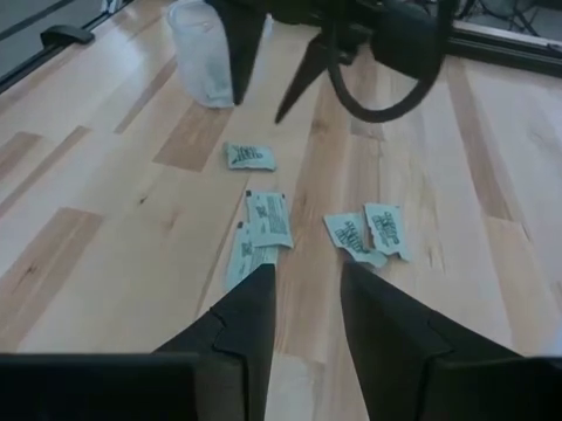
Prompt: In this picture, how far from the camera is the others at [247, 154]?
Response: 365 mm

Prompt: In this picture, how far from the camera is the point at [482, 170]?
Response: 409 mm

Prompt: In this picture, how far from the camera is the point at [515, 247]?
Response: 335 mm

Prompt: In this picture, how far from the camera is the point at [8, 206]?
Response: 288 mm

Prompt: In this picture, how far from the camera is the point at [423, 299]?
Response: 283 mm

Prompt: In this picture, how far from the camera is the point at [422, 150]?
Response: 419 mm

